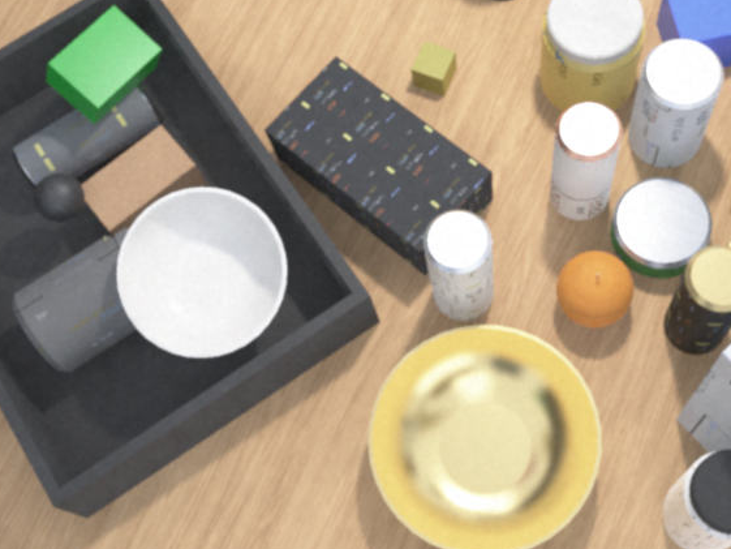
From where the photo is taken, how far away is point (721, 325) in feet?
2.777

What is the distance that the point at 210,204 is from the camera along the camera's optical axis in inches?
36.47

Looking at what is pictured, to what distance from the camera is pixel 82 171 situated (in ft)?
3.397

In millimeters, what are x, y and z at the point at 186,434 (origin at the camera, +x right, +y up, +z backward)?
(-148, -133, -926)

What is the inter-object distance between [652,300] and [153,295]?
42.9 centimetres

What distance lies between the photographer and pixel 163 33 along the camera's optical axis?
1.101 m

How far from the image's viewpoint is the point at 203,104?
1.069m

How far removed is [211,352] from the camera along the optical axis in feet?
2.940

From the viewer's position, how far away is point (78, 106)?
99.3 cm

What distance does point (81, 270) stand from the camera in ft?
3.077

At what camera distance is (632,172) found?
3.267 feet

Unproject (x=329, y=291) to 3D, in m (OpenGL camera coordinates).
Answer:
(-0.033, -0.015, -0.991)

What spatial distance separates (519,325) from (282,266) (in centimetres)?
21.7

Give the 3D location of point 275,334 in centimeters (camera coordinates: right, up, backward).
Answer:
(-7.9, -5.3, -98.4)
